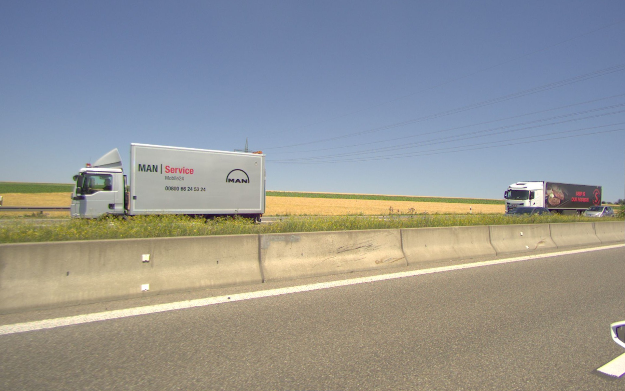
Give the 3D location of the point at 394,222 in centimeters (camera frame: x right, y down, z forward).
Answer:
(210, 63, 847)

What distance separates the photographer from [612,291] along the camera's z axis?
17.8 feet

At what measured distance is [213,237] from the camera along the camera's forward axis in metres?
5.42

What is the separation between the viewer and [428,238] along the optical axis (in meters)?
8.04

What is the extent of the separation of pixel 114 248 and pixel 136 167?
8.69 meters

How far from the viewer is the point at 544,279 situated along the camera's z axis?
612 cm

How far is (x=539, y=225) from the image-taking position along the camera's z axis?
35.8 feet

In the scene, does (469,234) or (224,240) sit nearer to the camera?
(224,240)

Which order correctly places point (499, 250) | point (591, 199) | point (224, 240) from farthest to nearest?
point (591, 199) → point (499, 250) → point (224, 240)

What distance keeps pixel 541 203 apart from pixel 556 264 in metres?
33.3

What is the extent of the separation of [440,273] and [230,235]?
417 centimetres

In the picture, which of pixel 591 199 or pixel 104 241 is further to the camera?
pixel 591 199

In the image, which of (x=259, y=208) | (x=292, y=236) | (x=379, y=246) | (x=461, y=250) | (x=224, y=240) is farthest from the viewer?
(x=259, y=208)

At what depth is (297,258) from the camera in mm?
6116

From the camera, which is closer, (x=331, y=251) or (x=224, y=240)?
(x=224, y=240)

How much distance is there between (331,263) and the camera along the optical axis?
6.37m

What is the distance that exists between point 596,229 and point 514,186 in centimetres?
2390

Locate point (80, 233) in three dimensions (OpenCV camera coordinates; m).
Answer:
(-3.95, 0.57, 5.41)

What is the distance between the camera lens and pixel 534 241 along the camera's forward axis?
10.4 m

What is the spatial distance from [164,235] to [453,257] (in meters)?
6.70

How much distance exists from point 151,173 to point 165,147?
1.36 metres

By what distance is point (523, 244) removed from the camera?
10.00 metres

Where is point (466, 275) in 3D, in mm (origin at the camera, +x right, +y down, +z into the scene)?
(2994, 1476, 6316)
